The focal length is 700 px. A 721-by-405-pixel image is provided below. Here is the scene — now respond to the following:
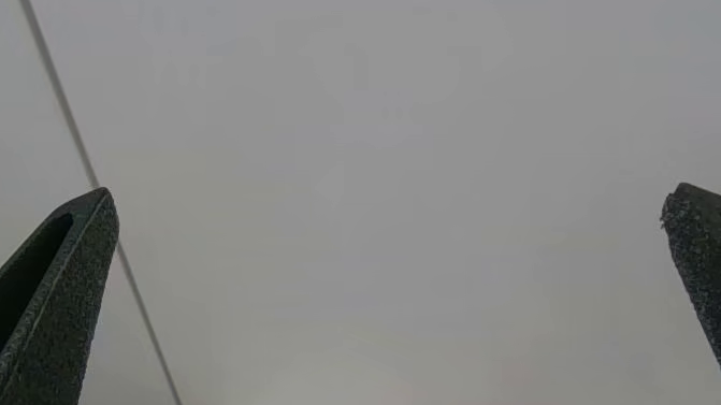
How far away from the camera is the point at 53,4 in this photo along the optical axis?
0.936ft

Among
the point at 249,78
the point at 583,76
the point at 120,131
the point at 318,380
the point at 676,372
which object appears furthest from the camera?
the point at 318,380

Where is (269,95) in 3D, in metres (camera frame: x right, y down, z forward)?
(-0.039, -0.046, 0.298)

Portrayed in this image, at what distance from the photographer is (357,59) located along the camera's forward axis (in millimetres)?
281

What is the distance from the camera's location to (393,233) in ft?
1.098

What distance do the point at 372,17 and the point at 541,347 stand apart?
0.198m

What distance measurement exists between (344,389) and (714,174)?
0.780 ft

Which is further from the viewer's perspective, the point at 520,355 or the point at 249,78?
the point at 520,355

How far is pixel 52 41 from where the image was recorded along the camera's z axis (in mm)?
297

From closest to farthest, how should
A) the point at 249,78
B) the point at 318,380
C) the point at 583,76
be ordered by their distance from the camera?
the point at 583,76, the point at 249,78, the point at 318,380

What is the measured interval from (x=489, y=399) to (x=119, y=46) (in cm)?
27.4

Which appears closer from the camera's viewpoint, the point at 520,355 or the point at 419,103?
the point at 419,103

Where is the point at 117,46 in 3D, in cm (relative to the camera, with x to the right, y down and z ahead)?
(-10.3, -6.6, 29.3)

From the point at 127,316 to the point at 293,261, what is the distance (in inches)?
4.79

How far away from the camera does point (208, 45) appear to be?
28.7 centimetres

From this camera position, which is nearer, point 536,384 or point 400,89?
point 400,89

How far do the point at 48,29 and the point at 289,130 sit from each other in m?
0.111

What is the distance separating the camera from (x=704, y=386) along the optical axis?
362mm

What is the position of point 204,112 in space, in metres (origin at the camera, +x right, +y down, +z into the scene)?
(-0.070, -0.040, 0.308)

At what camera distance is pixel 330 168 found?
1.039ft

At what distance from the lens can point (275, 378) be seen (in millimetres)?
421

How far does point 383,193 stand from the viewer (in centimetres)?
32.2

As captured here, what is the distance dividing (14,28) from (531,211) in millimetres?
239
